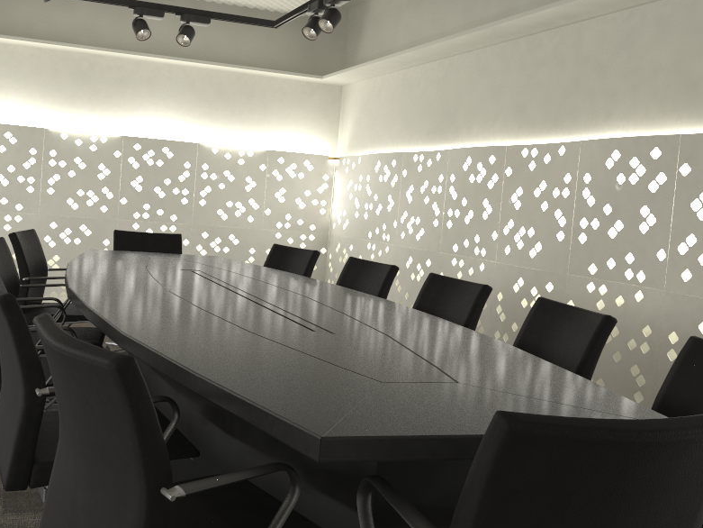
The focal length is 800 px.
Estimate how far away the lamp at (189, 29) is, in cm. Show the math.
Edge pixels: (180, 20), (210, 20)
Physical size ≈ 17.9 cm
Size in pixels = 210 - 180 = 30 px
Depth = focal length * physical size / size in pixels = 800 * 17.9 / 30 = 477.3 cm
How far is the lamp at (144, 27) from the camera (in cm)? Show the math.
Edge pixels: (143, 7), (143, 41)
Physical size ≈ 20.0 cm
Size in pixels = 41 - 7 = 34 px
Depth = focal length * physical size / size in pixels = 800 * 20.0 / 34 = 470.6 cm
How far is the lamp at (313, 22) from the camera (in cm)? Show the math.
Edge pixels: (319, 0), (308, 40)
Physical size ≈ 23.2 cm
Size in pixels = sqrt((319 - 308)^2 + (40 - 0)^2) = 41 px
Depth = focal length * physical size / size in pixels = 800 * 23.2 / 41 = 452.7 cm
